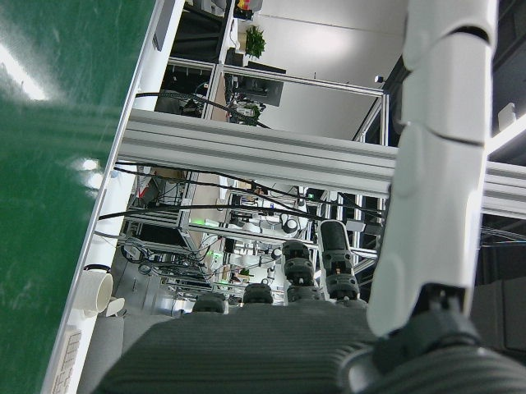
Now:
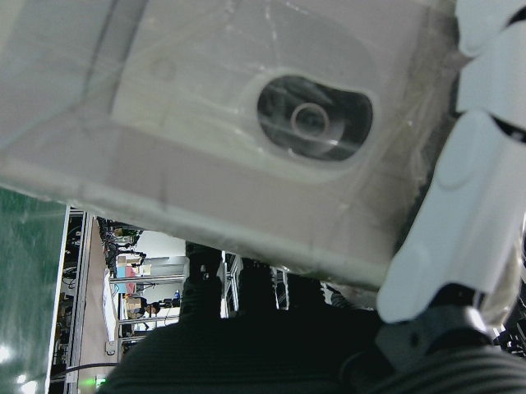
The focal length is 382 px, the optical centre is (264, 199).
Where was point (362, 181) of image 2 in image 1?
out of view
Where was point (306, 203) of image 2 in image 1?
out of view
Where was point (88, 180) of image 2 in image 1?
out of view
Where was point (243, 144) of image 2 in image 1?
out of view
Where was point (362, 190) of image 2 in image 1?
out of view
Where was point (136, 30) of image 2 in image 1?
out of view
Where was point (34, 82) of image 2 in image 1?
out of view
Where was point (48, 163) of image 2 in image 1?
out of view
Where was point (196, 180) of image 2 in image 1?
out of view
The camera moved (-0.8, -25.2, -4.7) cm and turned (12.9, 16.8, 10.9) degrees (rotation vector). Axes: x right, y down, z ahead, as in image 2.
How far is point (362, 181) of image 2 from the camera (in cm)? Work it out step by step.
Same point in image 1: out of view, so can't triangulate
Depth ≈ 12.2 cm
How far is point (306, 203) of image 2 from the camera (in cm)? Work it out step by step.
Same point in image 1: out of view, so can't triangulate
Depth ≈ 11.9 cm
